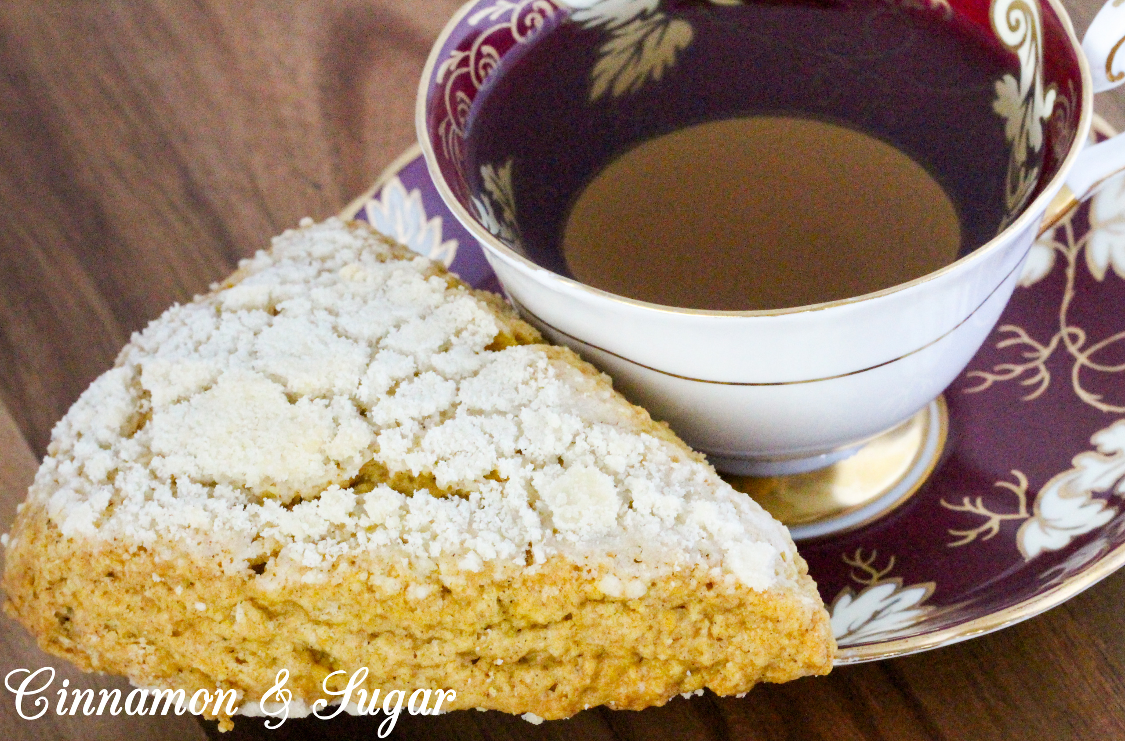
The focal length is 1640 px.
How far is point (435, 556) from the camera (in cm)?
19.7
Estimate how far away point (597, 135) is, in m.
0.256
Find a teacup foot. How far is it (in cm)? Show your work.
Pixel: (854, 478)
Edge pixels: (768, 512), (944, 440)
Apparent span = √((944 − 768)² + (512 − 440)²) = 190 px
True span ≈ 2.8 cm
Depth = focal length × true span ÷ apparent span = 1640 × 2.8 ÷ 190 = 24.2 cm
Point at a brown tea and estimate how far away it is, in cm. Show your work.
Pixel: (758, 217)
Edge pixels: (566, 224), (954, 210)
Apparent span = √((954 − 566)² + (224 − 210)²) = 388 px
True span ≈ 5.6 cm
Depth = focal length × true span ÷ apparent span = 1640 × 5.6 ÷ 388 = 23.7 cm
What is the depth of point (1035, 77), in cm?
22.9
